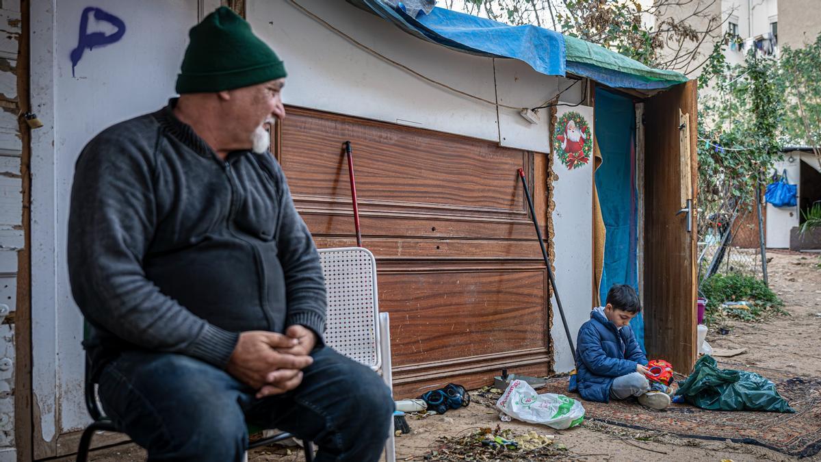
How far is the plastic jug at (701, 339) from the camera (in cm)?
557.4
